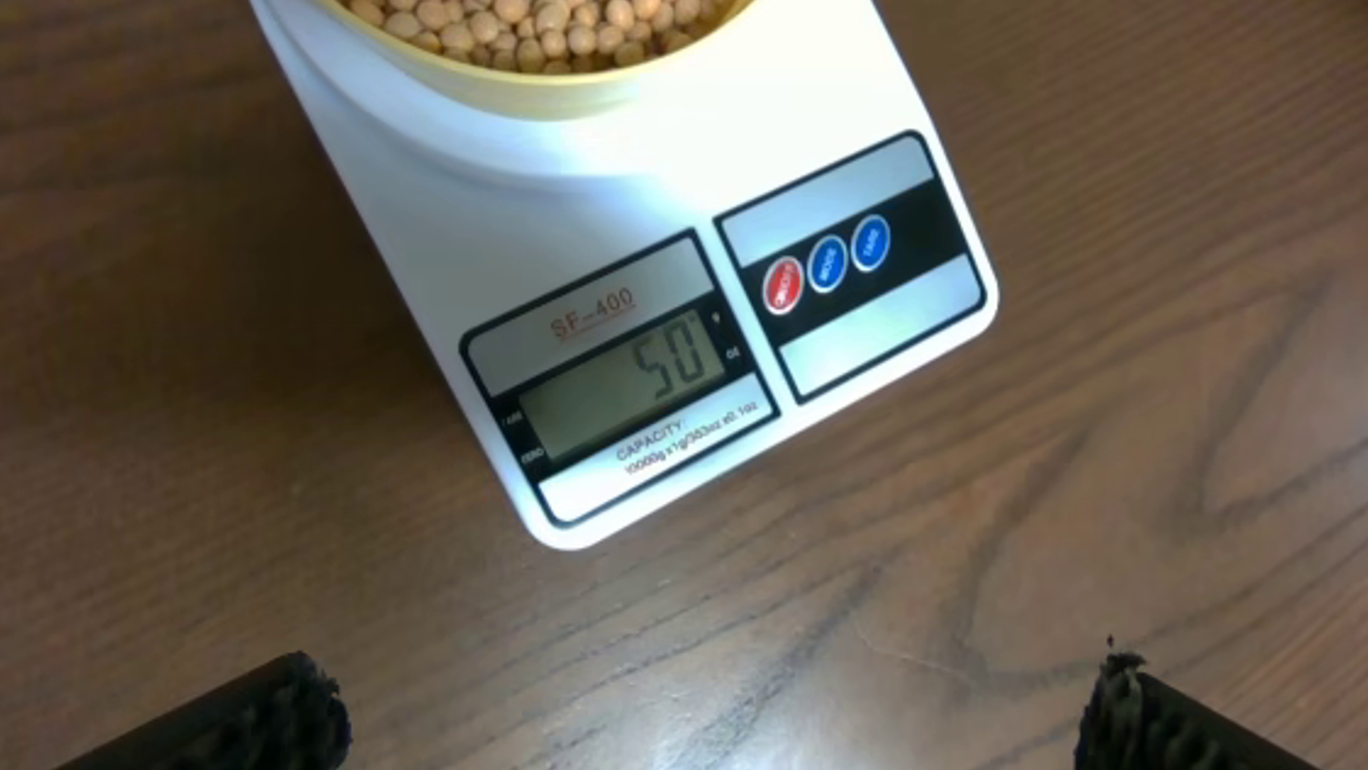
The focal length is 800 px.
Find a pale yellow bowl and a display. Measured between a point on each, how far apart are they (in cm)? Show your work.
Pale yellow bowl: at (535, 96), depth ≈ 16.3 cm
Display: at (610, 393), depth ≈ 20.4 cm
Offset in the image plane ≈ 6.0 cm
Depth offset = 20.4 - 16.3 = 4.1 cm
Distance = √(offset in the image plane² + depth offset²) = √(6.0² + 4.1²) = 7.3 cm
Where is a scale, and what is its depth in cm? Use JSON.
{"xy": [686, 264], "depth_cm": 20.7}
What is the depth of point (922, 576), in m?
0.24
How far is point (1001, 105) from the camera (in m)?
0.26
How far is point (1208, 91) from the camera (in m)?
0.27
